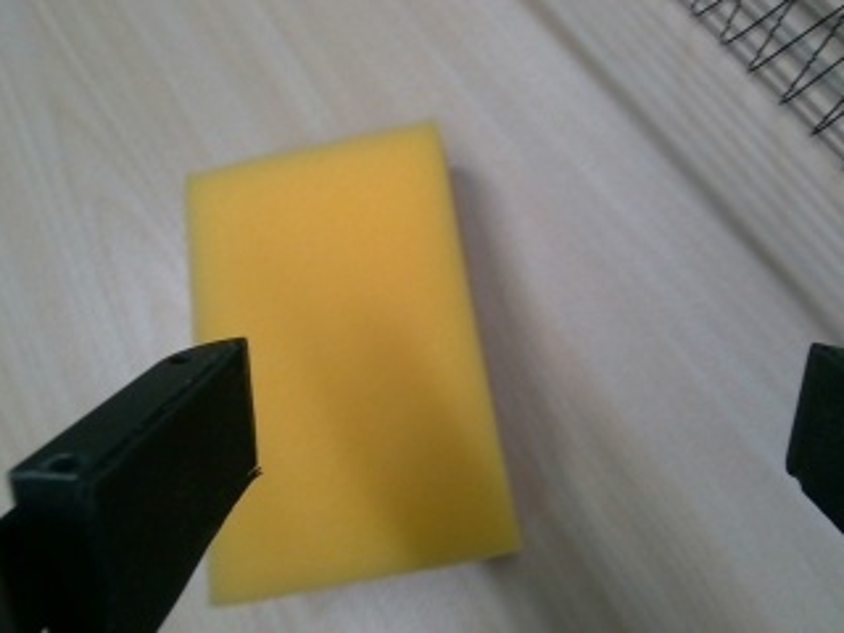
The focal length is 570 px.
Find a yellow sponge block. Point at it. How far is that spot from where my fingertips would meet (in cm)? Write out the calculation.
Where the fingertips would meet: at (508, 360), depth ~ 11.2 cm
Yellow sponge block: at (331, 280), depth ~ 14.3 cm
Ahead = object depth - fingertip depth = 14.3 - 11.2 = 3.1 cm
Right of the fingertips ~ -4.2 cm
Down from the fingertips ~ -1.8 cm
Straight-line distance = sqrt(ahead**2 + right**2 + down**2) = sqrt(3.1**2 + (-4.2)**2 + (-1.8)**2) = 5.5 cm
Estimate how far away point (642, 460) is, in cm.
15.2
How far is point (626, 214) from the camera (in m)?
0.166
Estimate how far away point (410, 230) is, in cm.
14.4
